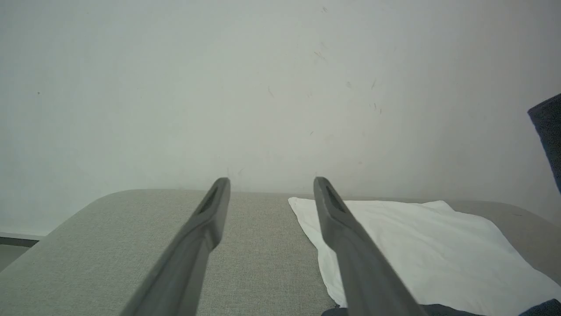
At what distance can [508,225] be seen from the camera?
41.6 cm

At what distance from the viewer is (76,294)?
0.245 m

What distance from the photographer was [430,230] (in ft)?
1.273

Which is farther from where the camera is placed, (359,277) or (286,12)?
(286,12)

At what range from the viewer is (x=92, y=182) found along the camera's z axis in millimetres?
650

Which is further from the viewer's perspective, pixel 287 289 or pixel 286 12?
pixel 286 12

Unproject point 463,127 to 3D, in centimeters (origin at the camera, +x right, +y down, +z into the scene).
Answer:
(51.7, -6.8, 58.8)

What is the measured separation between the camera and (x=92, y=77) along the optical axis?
529 millimetres

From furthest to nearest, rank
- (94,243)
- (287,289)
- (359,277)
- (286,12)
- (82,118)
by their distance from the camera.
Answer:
(82,118)
(286,12)
(94,243)
(287,289)
(359,277)

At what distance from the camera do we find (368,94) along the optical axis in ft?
1.807

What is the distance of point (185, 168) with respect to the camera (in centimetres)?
63.2

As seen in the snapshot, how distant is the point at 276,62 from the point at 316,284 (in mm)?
463

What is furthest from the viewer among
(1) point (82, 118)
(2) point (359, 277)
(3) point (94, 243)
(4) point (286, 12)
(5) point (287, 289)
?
(1) point (82, 118)

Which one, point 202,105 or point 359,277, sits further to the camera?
point 202,105

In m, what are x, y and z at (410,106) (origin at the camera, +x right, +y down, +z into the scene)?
(0.346, -0.121, 0.564)

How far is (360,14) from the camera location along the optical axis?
0.486 meters

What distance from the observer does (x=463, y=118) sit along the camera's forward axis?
1.895ft

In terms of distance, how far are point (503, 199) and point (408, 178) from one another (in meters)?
0.375

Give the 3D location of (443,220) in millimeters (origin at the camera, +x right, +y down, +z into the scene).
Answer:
(323, 136, 416)

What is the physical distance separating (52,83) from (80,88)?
0.080 metres

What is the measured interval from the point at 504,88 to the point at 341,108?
45.0cm

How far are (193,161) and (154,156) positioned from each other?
115mm

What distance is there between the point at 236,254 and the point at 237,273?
1.36 inches
